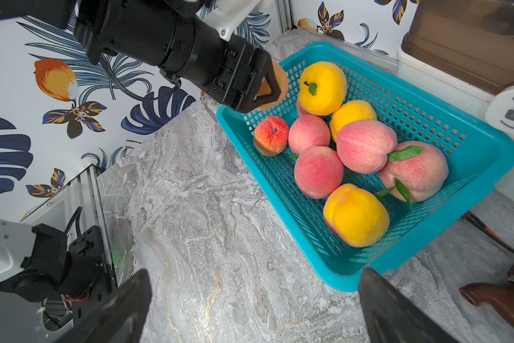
Operator: Is the basket at column 479, row 150 right of the gripper or left of it?
Robot: Right.
Operator: What is the projected distance from the fingertips to the basket at column 479, row 150 along the approach direction?
Robot: 176 mm.
